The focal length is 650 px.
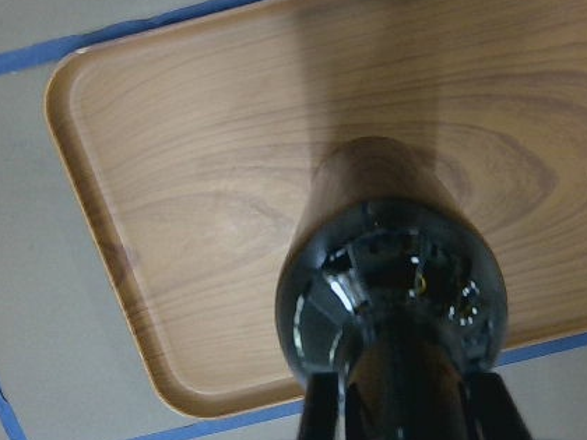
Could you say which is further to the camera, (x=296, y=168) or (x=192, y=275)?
(x=192, y=275)

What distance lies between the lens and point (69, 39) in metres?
0.334

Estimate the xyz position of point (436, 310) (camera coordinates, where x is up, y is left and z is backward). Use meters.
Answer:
(-0.026, -0.041, -0.183)

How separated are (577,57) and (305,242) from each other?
205 mm

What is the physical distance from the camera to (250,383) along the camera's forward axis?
402mm

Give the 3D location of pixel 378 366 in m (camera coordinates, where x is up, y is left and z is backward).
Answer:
(-0.035, -0.020, -0.155)

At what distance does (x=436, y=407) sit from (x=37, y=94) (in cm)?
28.4

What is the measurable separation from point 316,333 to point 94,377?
253mm

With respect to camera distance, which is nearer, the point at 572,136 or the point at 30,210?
the point at 572,136

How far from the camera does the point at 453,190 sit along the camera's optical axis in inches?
13.81

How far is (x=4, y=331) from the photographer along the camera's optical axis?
0.397 m

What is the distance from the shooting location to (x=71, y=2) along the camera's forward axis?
32.7 centimetres

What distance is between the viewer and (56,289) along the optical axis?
0.385m

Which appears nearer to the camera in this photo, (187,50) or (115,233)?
(187,50)

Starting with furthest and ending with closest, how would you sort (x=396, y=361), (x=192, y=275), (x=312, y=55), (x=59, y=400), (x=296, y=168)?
1. (x=59, y=400)
2. (x=192, y=275)
3. (x=296, y=168)
4. (x=312, y=55)
5. (x=396, y=361)

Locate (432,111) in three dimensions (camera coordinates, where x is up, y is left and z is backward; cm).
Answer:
(5.8, -7.4, -33.5)

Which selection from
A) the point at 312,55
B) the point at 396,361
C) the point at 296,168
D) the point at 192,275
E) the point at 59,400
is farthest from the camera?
the point at 59,400

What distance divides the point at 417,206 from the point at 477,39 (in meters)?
0.156

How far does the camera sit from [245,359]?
0.396 m

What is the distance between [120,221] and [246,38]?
12.2 centimetres

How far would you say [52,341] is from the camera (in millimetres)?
398

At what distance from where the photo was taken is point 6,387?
0.411 metres

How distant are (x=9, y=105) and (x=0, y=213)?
0.200 feet
